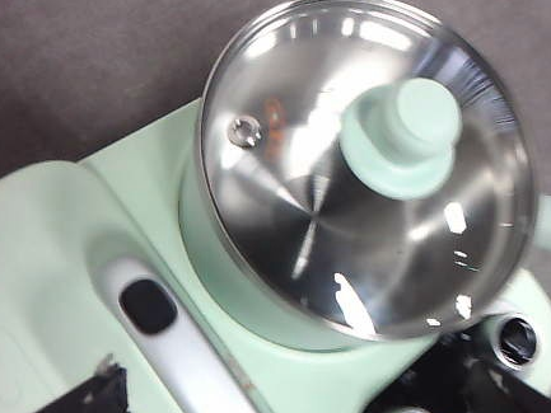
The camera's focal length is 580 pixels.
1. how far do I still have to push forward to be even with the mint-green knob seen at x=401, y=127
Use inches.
Around 4.2 inches.
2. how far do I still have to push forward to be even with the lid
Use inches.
Around 4.7 inches.
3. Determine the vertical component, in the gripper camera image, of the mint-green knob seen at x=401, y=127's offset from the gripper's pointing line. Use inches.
1.4 inches up.
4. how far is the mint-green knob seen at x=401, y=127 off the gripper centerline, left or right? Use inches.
1.4 inches right.
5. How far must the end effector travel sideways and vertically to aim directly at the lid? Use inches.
1.1 inches right, 0.4 inches up.
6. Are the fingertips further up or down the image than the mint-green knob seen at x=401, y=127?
Down.
